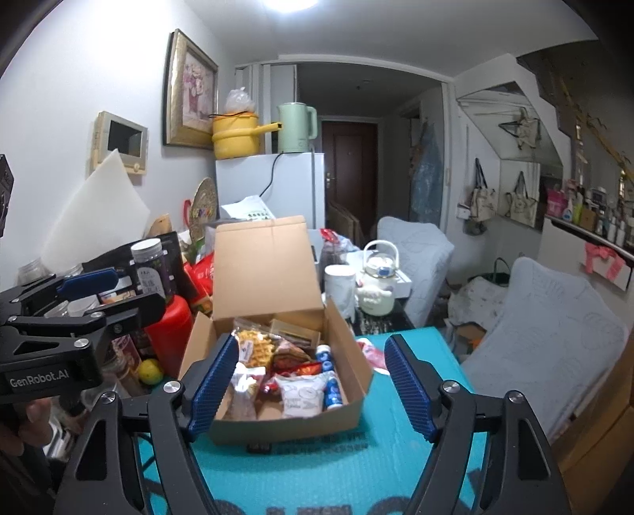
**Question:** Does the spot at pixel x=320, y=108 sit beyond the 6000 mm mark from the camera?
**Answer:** no

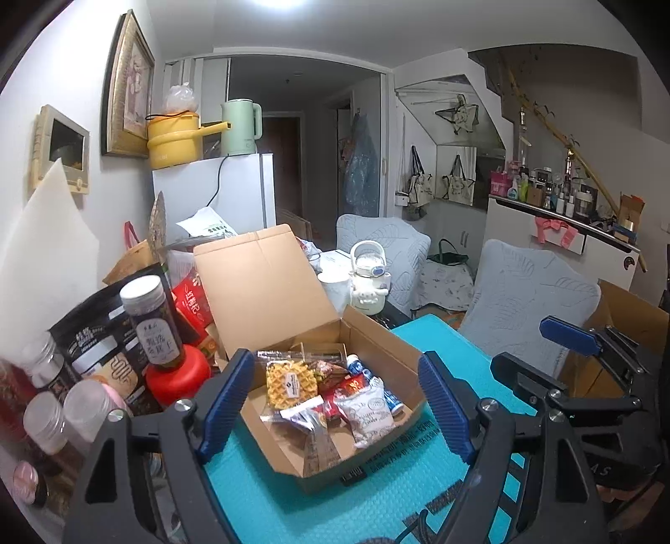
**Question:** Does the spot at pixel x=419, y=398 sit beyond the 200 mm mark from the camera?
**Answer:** yes

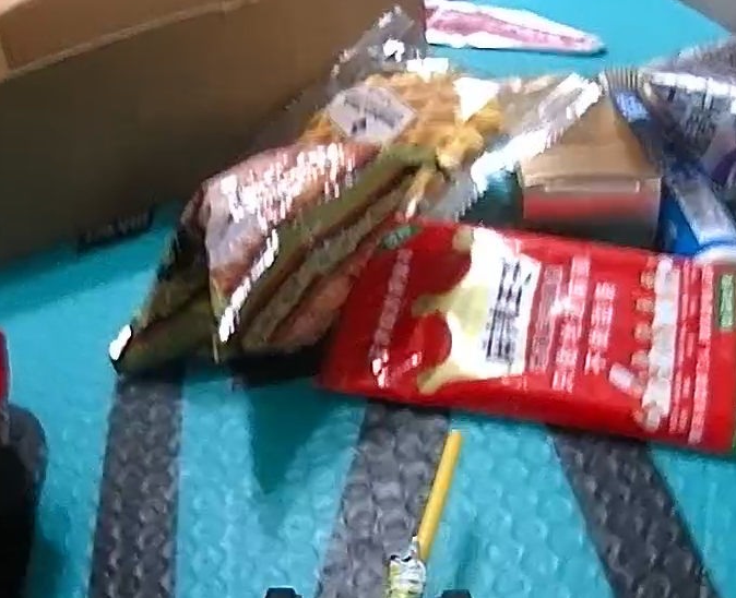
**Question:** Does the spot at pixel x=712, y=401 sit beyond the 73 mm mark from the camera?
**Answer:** yes

